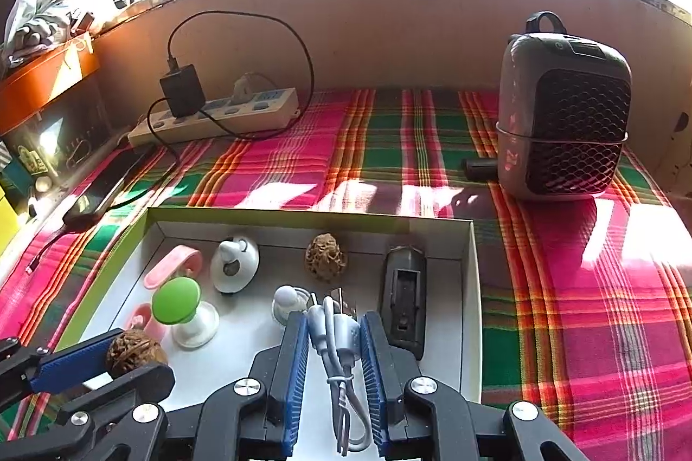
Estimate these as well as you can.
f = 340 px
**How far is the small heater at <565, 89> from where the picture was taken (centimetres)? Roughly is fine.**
16 cm

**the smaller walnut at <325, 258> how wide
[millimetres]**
26 mm

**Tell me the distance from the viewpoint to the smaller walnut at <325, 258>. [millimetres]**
188 mm

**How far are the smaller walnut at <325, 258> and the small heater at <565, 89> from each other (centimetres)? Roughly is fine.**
19 cm

